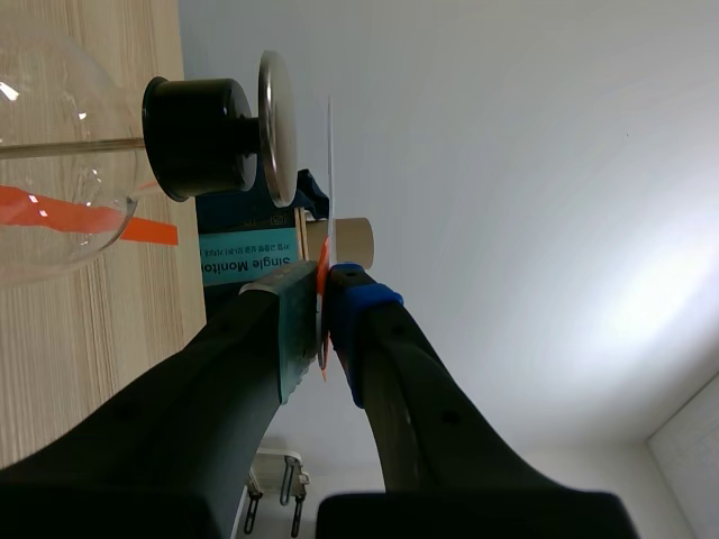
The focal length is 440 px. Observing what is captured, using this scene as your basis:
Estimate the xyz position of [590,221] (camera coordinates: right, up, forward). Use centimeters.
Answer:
(59.8, 12.1, 116.5)

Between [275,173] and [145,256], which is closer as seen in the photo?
[275,173]

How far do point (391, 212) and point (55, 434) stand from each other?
94.1 cm

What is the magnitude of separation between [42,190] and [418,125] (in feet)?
2.953

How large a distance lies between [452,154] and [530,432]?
1659 mm

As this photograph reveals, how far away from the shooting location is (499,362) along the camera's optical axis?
1645mm

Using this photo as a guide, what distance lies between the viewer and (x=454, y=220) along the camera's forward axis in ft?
3.756

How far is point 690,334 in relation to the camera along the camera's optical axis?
5.113ft

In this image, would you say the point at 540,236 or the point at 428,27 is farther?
the point at 540,236

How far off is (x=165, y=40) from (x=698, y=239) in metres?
1.396

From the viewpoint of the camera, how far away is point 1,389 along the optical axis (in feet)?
0.674

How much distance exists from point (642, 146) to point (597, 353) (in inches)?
34.99

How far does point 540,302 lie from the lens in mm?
1398

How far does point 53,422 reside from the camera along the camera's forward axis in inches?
9.36

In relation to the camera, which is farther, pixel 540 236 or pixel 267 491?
pixel 267 491

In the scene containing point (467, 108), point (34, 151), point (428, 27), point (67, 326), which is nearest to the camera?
point (34, 151)

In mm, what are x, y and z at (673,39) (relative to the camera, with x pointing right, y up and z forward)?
(600, 445, 846)

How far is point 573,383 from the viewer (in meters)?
1.781

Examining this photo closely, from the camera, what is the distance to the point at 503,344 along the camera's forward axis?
1.564 m

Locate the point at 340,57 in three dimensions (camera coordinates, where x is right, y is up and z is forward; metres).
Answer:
(-0.049, 0.406, 0.847)

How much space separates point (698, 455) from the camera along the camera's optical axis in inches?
75.94

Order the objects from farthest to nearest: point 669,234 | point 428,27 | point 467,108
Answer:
point 669,234, point 467,108, point 428,27

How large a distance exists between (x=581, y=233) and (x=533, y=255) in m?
0.139
